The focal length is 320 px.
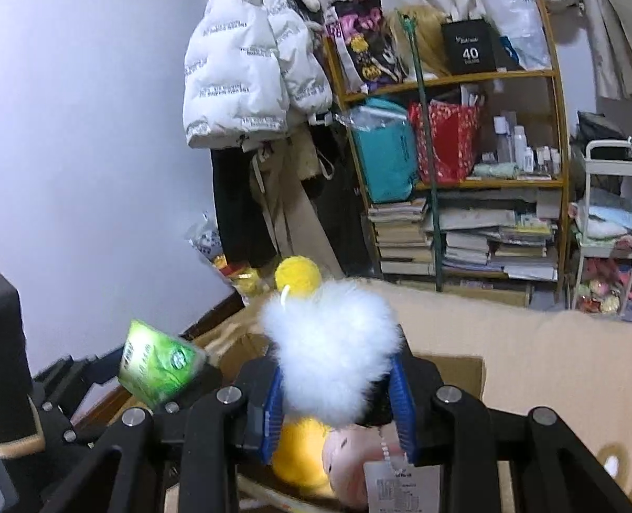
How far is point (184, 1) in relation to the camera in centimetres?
101.8

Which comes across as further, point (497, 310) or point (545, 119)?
point (545, 119)

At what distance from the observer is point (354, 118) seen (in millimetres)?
931

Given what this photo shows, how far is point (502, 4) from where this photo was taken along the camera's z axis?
0.57 meters

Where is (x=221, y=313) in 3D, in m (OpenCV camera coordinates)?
(-0.419, 0.252, 1.379)

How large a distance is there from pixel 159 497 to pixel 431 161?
96.0 centimetres

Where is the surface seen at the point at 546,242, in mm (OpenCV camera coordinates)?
(749, -42, 862)

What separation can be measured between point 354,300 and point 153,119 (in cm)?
126.9

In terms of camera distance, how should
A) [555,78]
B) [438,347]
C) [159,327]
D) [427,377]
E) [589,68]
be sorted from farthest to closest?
1. [159,327]
2. [589,68]
3. [555,78]
4. [438,347]
5. [427,377]

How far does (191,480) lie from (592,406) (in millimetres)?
379

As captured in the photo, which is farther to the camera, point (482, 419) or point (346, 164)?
point (346, 164)

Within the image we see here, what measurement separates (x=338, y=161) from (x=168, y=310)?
89.7 centimetres

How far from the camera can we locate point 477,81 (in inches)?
29.33

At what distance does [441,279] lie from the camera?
105.6cm

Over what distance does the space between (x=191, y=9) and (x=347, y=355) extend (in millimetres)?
1590

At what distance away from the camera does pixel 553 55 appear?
556 millimetres

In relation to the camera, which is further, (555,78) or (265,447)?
(555,78)

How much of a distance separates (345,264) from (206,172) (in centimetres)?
67.9

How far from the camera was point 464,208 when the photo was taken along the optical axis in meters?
0.98

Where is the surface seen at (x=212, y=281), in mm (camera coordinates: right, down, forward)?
(-446, 106, 1347)

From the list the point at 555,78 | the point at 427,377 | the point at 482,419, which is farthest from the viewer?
the point at 555,78

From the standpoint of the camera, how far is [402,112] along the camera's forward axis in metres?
0.88

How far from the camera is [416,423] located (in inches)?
2.73
